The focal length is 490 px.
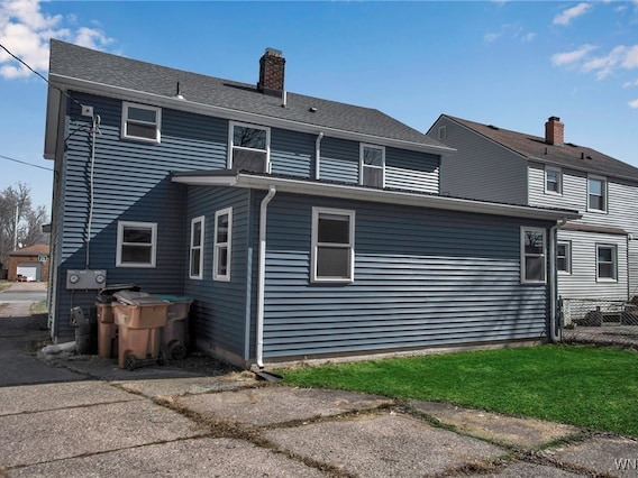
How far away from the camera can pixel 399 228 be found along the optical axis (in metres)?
9.60

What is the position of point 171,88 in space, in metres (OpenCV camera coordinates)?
(-3.83, -3.91, 12.82)

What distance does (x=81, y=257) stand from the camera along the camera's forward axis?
1082 centimetres

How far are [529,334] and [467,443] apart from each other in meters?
7.46

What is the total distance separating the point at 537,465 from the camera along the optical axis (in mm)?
4206

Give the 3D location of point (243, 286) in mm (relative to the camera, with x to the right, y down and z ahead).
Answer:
(-1255, 790, 8189)

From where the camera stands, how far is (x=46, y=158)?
17190 millimetres

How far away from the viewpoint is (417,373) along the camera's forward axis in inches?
316

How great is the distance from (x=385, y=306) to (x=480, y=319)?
8.31 ft

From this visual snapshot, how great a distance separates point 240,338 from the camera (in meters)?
8.20

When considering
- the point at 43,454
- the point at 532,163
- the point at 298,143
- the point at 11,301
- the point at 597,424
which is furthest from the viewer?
the point at 11,301

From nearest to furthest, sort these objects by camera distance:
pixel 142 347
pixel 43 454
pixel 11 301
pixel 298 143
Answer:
pixel 43 454 < pixel 142 347 < pixel 298 143 < pixel 11 301

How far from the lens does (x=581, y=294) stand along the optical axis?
59.1 feet

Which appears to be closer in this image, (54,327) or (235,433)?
(235,433)

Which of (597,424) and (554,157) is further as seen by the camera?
(554,157)

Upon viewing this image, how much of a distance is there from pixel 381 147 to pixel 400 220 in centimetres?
602

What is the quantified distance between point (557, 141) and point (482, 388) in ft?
63.1

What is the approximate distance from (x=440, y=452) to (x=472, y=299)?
6387 millimetres

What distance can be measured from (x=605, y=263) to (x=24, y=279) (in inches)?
1904

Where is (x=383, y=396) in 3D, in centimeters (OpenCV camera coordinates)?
(86, 209, 655)

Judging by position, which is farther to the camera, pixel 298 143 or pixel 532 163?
pixel 532 163

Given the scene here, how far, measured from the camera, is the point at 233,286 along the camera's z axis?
8.60 metres

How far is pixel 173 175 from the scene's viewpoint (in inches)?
463
